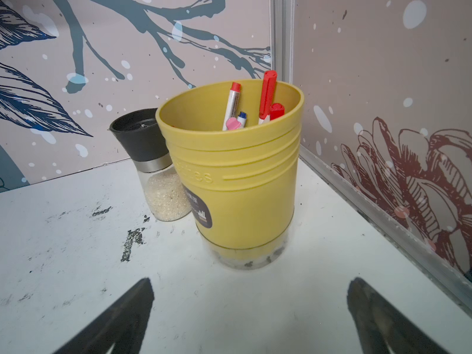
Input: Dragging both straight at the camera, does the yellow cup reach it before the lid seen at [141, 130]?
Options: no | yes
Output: yes
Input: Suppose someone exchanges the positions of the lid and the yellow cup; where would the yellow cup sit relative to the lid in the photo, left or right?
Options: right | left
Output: left
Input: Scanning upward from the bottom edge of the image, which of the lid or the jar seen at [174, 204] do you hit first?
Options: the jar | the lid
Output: the jar
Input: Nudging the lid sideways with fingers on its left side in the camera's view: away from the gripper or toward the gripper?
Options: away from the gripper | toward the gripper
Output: toward the gripper
